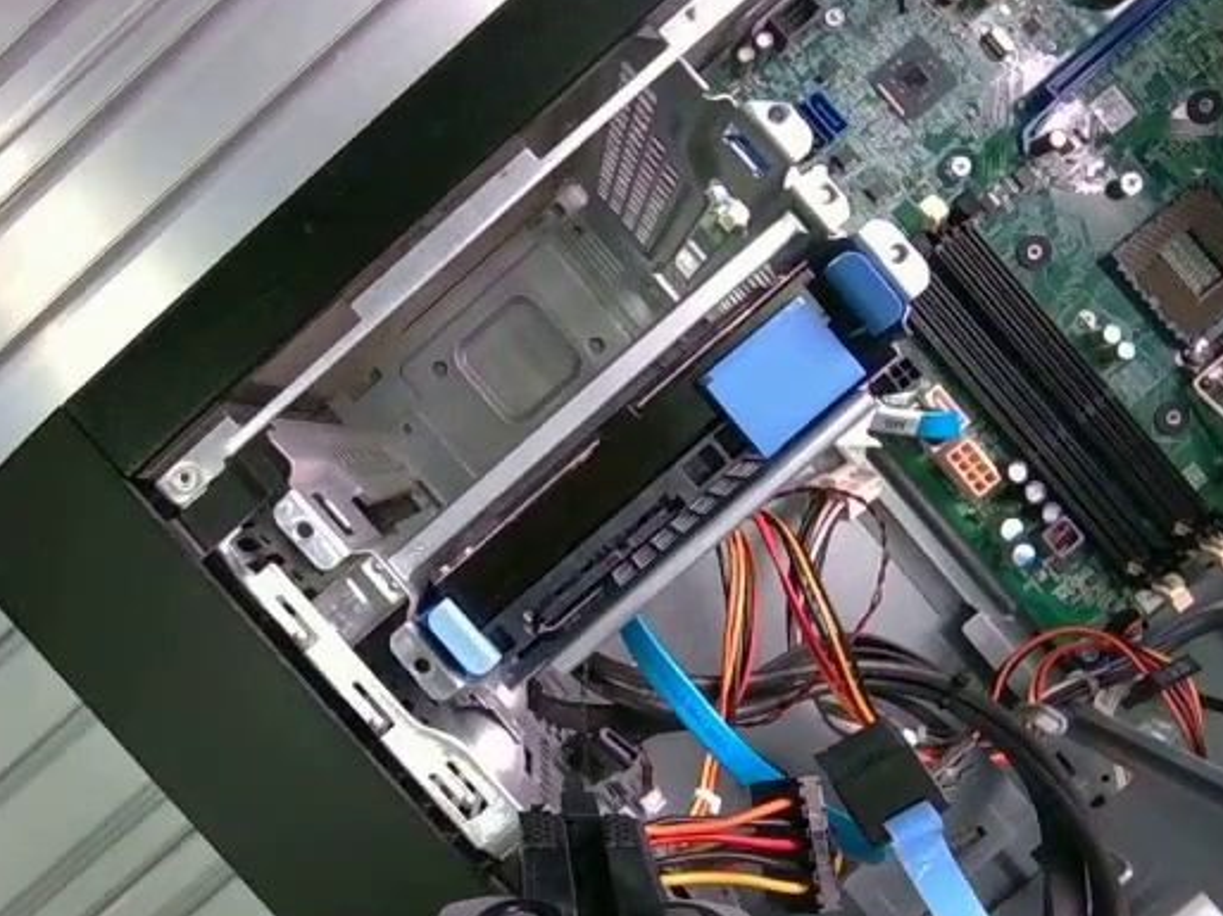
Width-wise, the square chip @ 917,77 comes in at 0.9 inches.
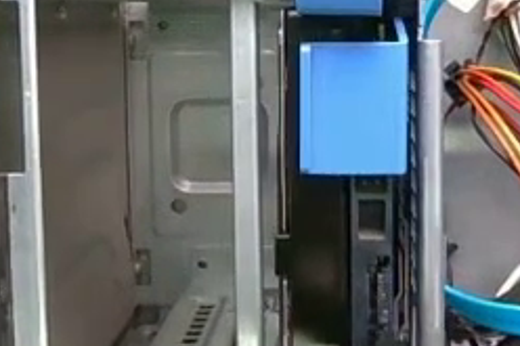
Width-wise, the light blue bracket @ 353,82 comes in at 0.8 inches.
